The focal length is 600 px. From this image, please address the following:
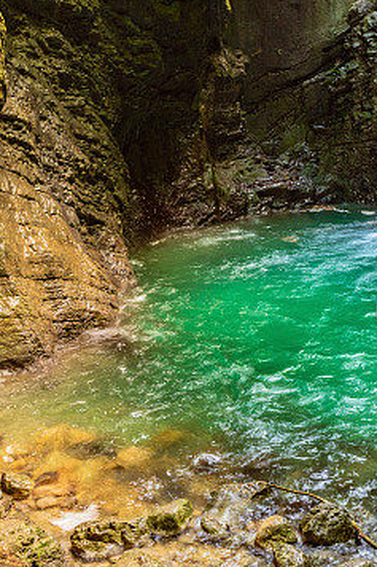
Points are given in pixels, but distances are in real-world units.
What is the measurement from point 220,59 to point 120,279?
6130 millimetres

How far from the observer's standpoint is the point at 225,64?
13538 millimetres

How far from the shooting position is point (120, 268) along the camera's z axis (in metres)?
9.76

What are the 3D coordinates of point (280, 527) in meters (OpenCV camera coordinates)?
(0.59, 1.57, 3.76)

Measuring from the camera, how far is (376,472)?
4405 mm

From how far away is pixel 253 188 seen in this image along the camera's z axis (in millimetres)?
15280

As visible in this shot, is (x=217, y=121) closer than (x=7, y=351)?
No

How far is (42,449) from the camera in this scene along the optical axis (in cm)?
489

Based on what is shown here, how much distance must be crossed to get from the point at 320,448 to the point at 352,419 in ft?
1.98

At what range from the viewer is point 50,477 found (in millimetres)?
4521

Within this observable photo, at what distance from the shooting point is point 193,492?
432 centimetres

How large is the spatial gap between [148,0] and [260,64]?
532 centimetres

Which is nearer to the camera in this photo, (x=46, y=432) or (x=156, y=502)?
(x=156, y=502)

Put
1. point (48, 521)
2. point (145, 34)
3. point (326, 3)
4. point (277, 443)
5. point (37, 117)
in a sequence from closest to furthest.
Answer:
point (48, 521) → point (277, 443) → point (37, 117) → point (145, 34) → point (326, 3)

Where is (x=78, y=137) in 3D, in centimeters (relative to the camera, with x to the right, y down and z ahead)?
(-179, -236, 993)

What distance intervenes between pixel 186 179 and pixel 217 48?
278 cm

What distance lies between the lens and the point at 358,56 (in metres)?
15.2

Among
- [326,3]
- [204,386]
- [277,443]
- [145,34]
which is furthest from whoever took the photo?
[326,3]

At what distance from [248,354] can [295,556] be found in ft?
11.7

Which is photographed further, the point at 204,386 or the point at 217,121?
the point at 217,121

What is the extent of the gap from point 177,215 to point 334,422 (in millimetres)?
8863

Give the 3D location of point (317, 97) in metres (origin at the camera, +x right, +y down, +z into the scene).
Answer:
(3.33, -4.74, 15.55)

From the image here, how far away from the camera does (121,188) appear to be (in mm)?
11237
